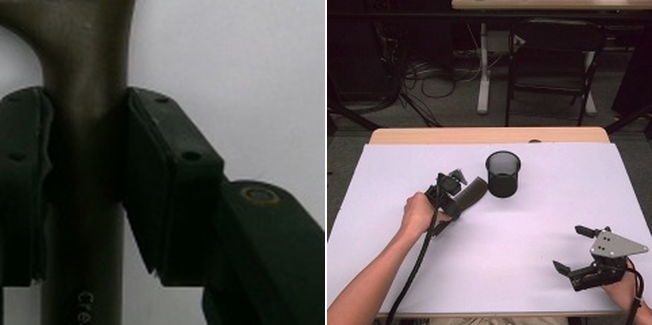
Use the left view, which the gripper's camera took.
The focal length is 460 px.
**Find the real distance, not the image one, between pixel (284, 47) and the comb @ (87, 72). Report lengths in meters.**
0.056 meters

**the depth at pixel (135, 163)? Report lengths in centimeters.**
8.8 centimeters

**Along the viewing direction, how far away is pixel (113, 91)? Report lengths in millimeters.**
89 millimeters

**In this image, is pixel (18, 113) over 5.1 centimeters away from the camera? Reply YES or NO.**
YES

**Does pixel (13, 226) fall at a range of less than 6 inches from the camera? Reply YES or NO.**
YES

